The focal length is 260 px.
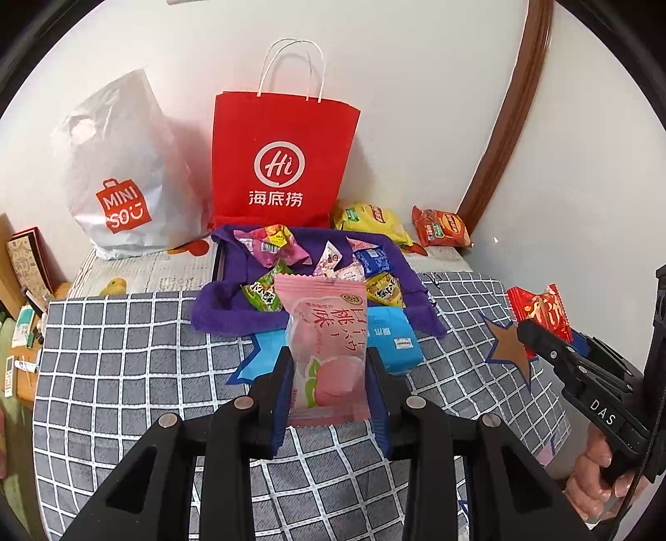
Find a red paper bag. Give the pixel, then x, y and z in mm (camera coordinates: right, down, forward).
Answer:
(283,162), at (-72, -207, 380)

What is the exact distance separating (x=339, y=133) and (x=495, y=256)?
1.839 feet

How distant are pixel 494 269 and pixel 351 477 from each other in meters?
0.671

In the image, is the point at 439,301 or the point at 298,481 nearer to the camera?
the point at 298,481

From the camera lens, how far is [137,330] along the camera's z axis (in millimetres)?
277

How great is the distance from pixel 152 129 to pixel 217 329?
300mm

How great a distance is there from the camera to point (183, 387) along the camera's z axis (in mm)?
250

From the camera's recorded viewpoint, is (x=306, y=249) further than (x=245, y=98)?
Yes

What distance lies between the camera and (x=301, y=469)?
0.217 m

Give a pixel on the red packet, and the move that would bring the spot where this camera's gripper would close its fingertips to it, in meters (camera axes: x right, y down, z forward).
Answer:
(541,316), offset (0.157, -0.014, 0.007)

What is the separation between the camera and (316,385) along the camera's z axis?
106mm

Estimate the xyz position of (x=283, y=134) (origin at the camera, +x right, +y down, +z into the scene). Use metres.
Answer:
(-0.068, -0.240, 0.341)

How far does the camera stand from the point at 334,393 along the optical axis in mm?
106

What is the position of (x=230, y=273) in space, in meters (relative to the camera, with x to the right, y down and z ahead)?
(-0.153, -0.024, 0.382)

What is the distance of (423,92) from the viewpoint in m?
0.412

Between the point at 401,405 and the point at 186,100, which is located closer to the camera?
the point at 401,405

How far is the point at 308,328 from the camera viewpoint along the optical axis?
104 millimetres

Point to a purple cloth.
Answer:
(225, 308)

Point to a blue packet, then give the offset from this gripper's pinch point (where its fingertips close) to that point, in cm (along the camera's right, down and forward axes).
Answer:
(393, 337), offset (8.0, 2.4, 16.9)

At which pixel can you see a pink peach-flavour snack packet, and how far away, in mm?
(327, 354), 106 mm

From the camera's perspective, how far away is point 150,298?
30.7cm

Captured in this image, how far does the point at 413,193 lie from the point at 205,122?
526mm

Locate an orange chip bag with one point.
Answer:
(443,227)
